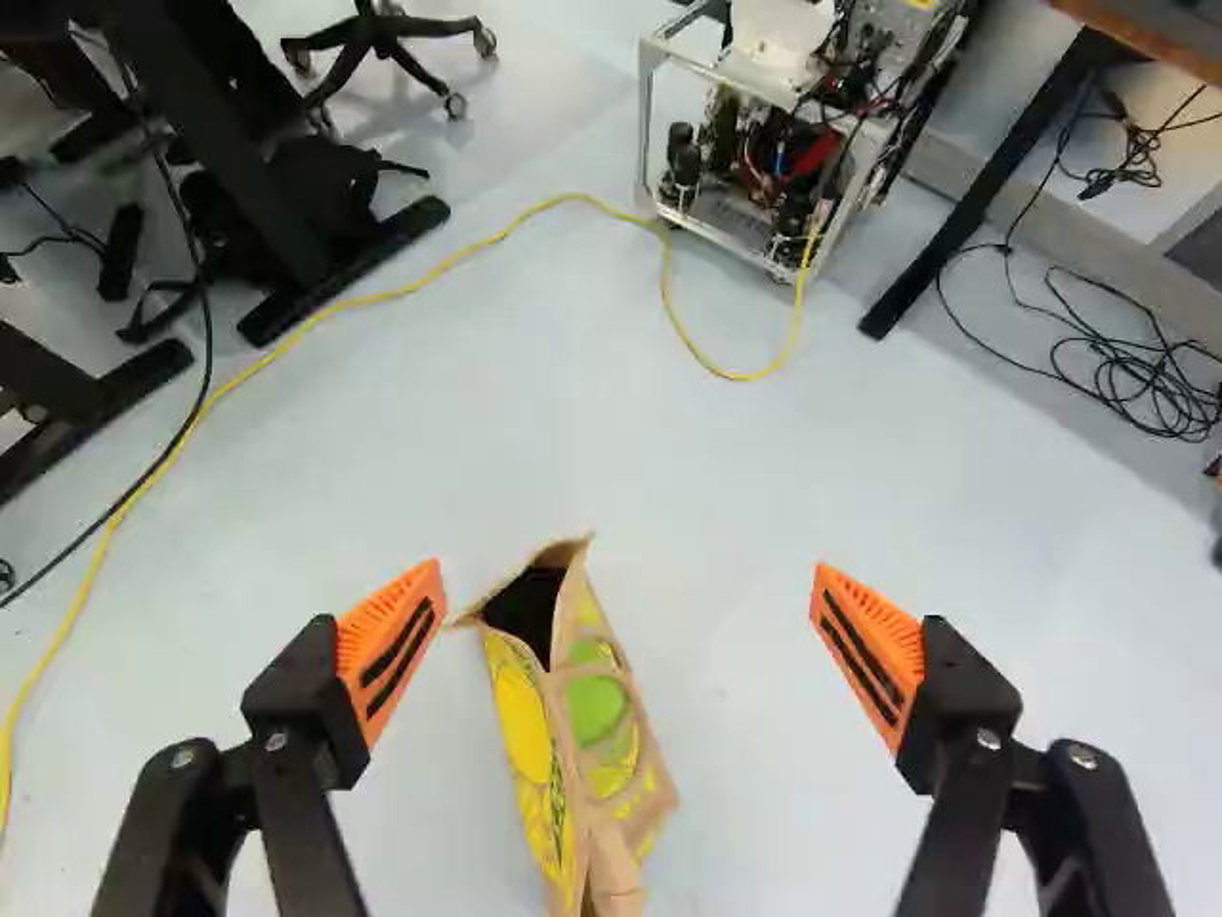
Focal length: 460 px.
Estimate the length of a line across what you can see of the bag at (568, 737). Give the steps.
Physical size ≈ 21.7 cm
Edge pixels: (508, 757), (644, 713)
Size in the image = √((644 − 508)² + (757 − 713)²) = 143 px
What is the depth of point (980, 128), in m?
1.082
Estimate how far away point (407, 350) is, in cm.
105.7
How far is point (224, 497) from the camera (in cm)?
91.3
